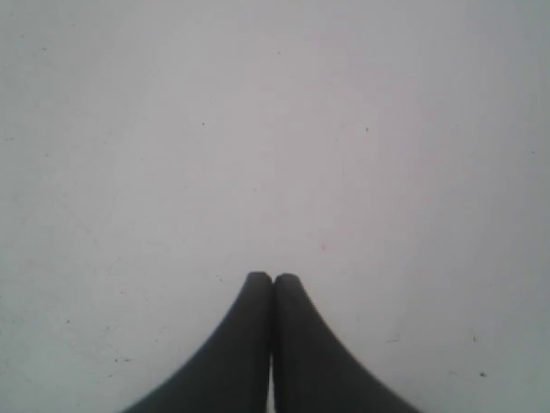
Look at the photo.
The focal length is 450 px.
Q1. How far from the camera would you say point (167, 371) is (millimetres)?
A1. about 246 millimeters

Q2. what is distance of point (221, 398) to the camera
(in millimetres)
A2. about 66 millimeters

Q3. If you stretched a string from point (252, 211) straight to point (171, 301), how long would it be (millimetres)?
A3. about 68 millimeters

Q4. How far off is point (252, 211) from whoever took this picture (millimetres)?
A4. about 268 millimeters

